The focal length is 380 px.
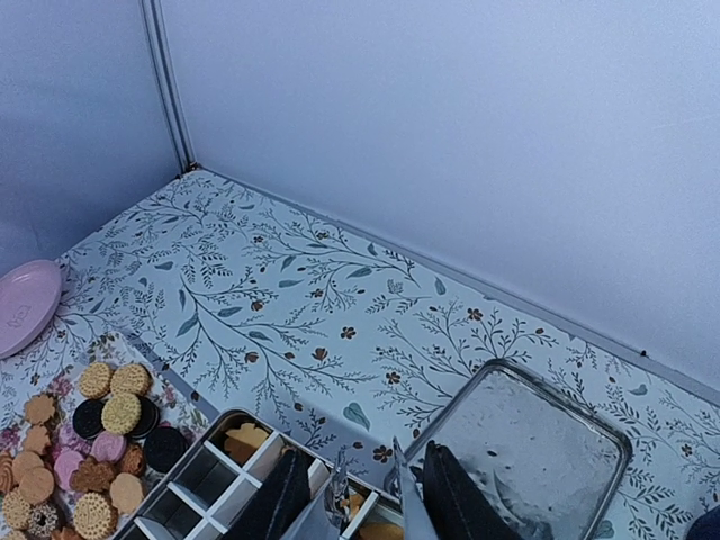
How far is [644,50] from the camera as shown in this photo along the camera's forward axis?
0.22 m

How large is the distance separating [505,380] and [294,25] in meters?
0.48

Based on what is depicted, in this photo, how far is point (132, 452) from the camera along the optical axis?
292mm

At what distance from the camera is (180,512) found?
0.26m

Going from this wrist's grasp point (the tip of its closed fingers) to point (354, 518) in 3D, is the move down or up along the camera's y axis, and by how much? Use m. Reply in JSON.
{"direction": "down", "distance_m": 0.122}

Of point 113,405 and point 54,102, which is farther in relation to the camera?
point 54,102

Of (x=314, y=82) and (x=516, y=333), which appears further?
(x=314, y=82)

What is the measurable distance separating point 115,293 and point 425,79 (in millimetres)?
485

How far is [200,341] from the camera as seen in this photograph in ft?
1.33

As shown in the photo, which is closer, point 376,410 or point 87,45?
point 376,410

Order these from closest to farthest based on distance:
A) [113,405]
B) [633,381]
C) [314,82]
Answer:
[113,405], [633,381], [314,82]

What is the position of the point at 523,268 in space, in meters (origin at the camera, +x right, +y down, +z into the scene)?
(0.194, 0.000, 0.432)

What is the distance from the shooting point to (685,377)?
34.3 cm

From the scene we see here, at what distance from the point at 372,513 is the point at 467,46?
416 mm

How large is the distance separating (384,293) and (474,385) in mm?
156

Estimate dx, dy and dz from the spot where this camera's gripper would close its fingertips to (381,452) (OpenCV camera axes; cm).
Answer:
(1.7, 11.1, 22.0)

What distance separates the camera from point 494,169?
383 mm

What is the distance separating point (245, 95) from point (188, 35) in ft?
0.57

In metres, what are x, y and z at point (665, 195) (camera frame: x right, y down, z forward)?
(0.285, -0.068, 0.277)

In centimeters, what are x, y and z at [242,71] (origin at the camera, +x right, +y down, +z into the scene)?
(-18.2, -30.0, 51.5)

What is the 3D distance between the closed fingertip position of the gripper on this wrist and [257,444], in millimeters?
236

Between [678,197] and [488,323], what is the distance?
9.73 inches

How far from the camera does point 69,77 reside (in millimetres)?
471

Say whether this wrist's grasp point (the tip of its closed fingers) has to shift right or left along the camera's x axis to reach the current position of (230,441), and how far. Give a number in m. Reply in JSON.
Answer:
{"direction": "left", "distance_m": 0.113}

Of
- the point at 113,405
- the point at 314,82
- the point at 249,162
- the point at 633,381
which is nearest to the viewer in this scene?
the point at 113,405

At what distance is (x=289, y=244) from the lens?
1.724ft

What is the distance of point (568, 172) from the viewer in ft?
1.09
